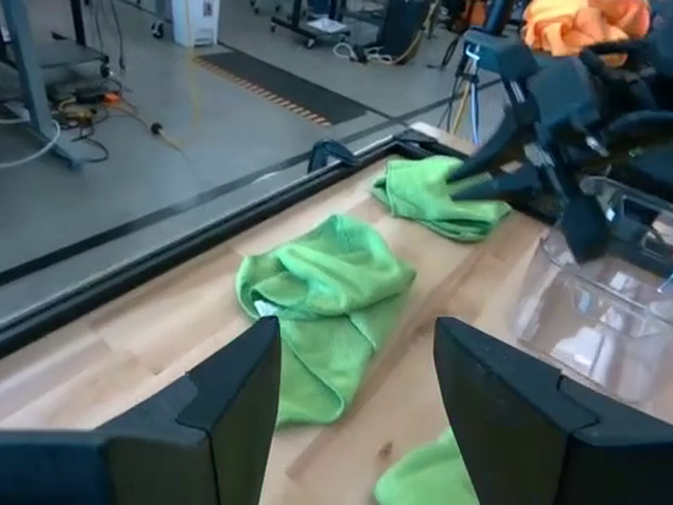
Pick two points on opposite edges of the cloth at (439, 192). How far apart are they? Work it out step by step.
Actual span ≈ 17.3 cm
Edges: (386, 171), (502, 218)
Apparent span = √((502 − 386)² + (218 − 171)²) = 125 px
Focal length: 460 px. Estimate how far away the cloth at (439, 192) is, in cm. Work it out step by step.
Depth = focal length × actual span / apparent span = 460 × 17.3 / 125 = 63.7 cm
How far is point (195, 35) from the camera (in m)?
3.787
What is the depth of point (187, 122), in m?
2.740
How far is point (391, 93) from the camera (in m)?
3.704
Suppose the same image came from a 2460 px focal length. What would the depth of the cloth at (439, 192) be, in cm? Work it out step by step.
Depth = focal length × actual span / apparent span = 2460 × 17.3 / 125 = 340.5 cm
